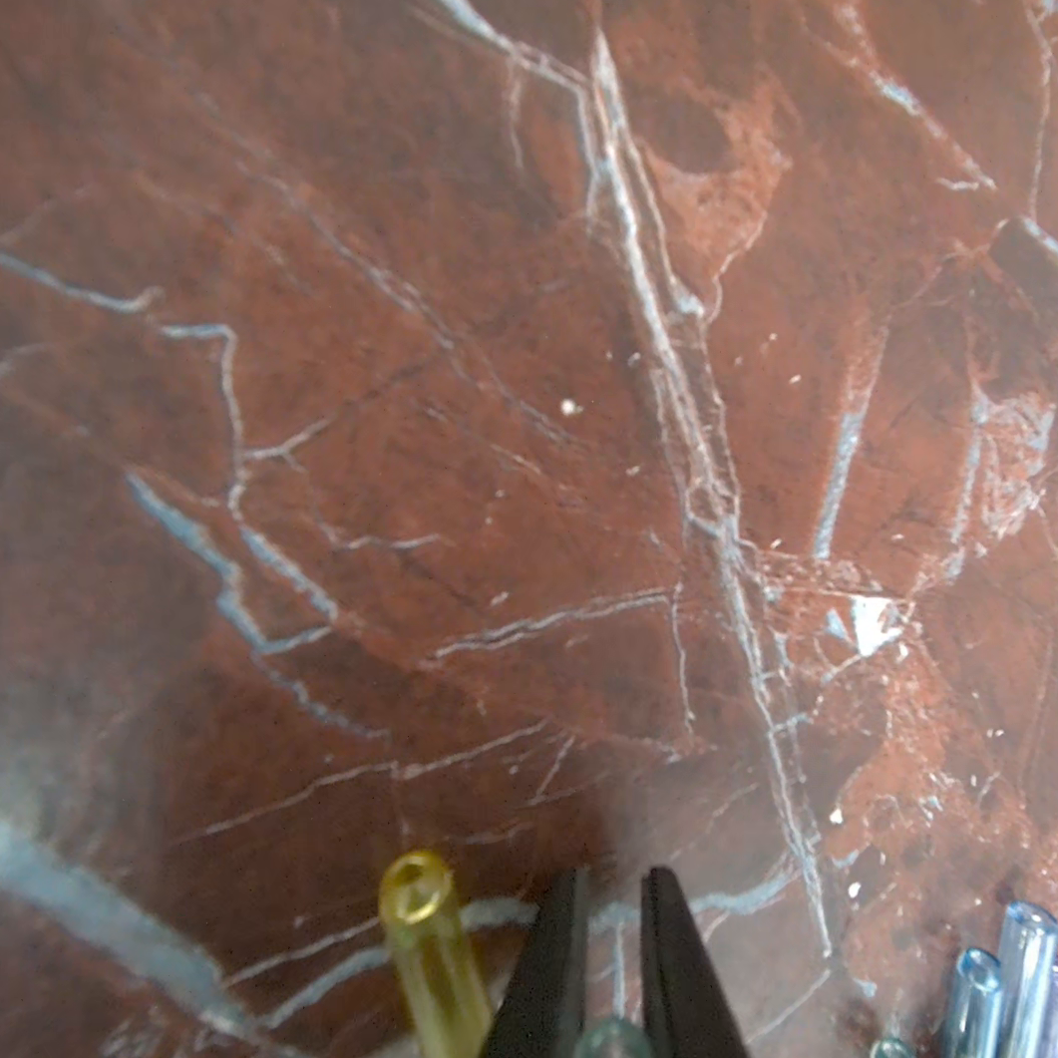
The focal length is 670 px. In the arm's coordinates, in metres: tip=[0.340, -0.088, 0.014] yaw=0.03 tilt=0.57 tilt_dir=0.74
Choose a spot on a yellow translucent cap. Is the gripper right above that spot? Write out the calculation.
Yellow translucent cap: at (431, 948)
Spot straight below the gripper: (599, 887)
Gap right in the image ≈ -0.025 m
Gap up in the image ≈ 0.003 m
Image right, in the arm's axes = (cos(yaw), sin(yaw)) = (cos(0.03), sin(0.03)) = (1.000, 0.030)
Image up, in the arm's axes = (-sin(yaw), cos(yaw)) = (-0.030, 1.000)
Move = gap right × image right + gap up × image up = -0.025 × (1.000, 0.030) + 0.003 × (-0.030, 1.000) = (-0.025, 0.002) m
Goal = tip + move = (0.340, -0.088) + (-0.025, 0.002) = (0.315, -0.086) m
Length of the move = √((-0.025)² + 0.002²) = 0.025 m
Lined up (within 0.02 m)? 0.025 ≥ 0.02, so no
